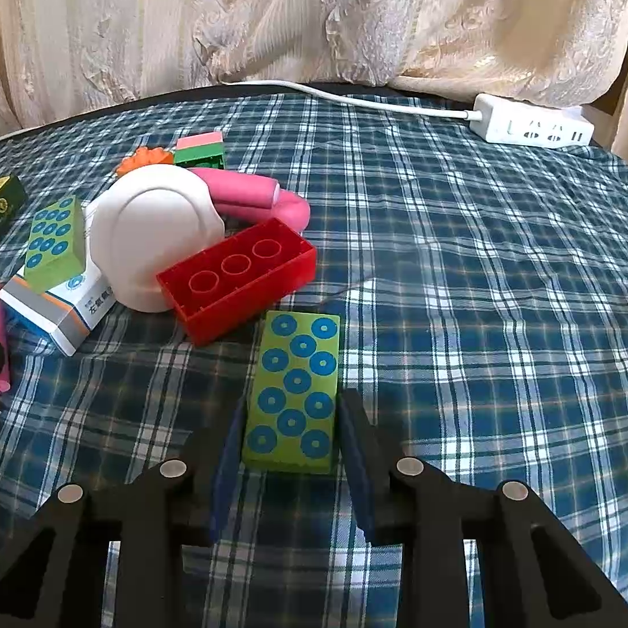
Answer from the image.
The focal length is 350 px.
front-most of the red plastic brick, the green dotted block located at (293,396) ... the green dotted block
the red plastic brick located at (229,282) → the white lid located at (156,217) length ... 4 cm
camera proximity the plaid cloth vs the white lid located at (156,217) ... the white lid
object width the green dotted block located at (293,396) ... 3 cm
